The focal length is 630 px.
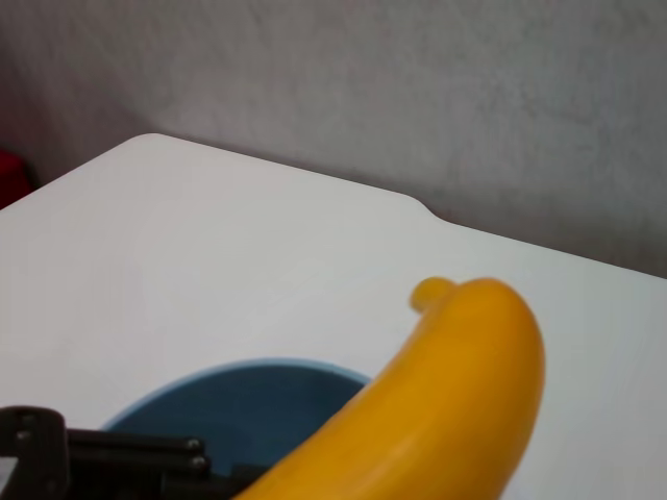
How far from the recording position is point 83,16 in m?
0.80

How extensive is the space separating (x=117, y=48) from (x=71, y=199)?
0.688 feet

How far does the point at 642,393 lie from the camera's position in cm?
39.6

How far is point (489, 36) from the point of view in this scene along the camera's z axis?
488mm

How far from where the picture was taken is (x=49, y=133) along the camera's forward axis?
3.481 ft

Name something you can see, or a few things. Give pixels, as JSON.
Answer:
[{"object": "banana", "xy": [447, 395]}]

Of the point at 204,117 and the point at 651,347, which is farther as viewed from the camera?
the point at 204,117

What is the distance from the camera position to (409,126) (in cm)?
58.8

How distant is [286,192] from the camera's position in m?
0.67

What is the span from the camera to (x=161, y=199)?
2.288ft

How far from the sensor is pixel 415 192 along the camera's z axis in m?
0.63

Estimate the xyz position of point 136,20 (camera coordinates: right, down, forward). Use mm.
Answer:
(-238, -269, 741)

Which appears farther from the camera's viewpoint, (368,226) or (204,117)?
(204,117)

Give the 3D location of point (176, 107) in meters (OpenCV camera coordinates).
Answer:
(-0.206, -0.181, 0.798)

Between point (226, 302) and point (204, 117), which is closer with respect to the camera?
point (226, 302)

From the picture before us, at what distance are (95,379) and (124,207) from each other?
0.27m

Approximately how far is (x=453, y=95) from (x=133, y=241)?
1.110ft

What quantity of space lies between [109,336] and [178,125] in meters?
0.39
